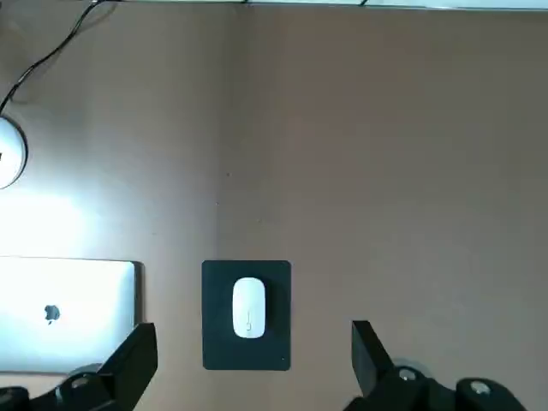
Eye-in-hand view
How much reach is still needed along the approach axis to get level with the white mouse at (x=248, y=295) (millimeters)? Around 403 mm to go.
For the white mouse at (x=248, y=295), what's the left/right correction for the gripper (millimeters)? 39 mm to the left to line up with the white mouse at (x=248, y=295).
